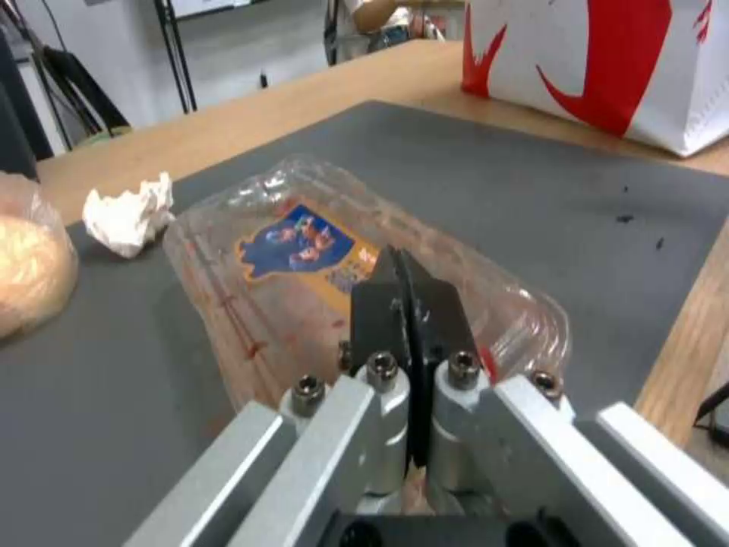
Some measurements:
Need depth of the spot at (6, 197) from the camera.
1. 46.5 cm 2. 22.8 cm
2.

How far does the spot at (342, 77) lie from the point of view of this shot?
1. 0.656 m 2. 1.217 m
1.

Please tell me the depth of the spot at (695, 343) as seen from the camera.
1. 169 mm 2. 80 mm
1.

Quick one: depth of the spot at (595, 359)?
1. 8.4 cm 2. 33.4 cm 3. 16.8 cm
3.

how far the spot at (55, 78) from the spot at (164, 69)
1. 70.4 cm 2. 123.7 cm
1.

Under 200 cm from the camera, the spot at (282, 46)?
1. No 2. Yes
1.

